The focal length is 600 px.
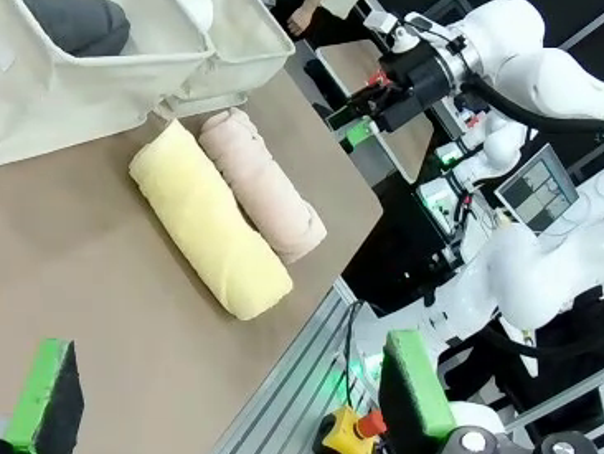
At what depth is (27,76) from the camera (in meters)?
0.422

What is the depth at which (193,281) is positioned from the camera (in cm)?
61.7

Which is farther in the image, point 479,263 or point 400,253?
point 400,253

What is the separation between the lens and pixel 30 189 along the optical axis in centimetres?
49.1

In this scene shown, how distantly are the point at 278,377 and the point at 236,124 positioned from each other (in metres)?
0.396

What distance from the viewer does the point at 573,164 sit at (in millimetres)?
4150

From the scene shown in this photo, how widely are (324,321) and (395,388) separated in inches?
38.93

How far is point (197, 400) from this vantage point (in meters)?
0.528

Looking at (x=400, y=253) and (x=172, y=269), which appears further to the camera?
(x=400, y=253)

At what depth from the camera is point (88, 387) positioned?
435mm

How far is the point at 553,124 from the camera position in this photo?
29.22 inches

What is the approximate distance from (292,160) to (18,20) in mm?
640

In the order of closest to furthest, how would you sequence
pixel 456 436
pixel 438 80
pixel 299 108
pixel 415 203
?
pixel 456 436 → pixel 438 80 → pixel 299 108 → pixel 415 203

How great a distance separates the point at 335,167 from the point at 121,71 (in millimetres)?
710

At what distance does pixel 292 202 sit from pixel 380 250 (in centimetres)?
150.5

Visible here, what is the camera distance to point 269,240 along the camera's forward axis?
772 mm

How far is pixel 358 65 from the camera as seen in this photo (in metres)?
2.645

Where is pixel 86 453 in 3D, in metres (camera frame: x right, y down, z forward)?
(-0.154, 0.170, 0.401)

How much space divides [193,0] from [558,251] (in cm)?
70.1

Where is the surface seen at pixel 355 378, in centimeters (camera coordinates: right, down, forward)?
(10.3, 28.1, 108.8)

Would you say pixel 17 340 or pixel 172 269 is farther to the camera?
pixel 172 269

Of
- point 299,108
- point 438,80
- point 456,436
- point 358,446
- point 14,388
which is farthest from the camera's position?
point 299,108

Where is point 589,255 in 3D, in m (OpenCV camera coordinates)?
(0.468, 0.050, 0.895)
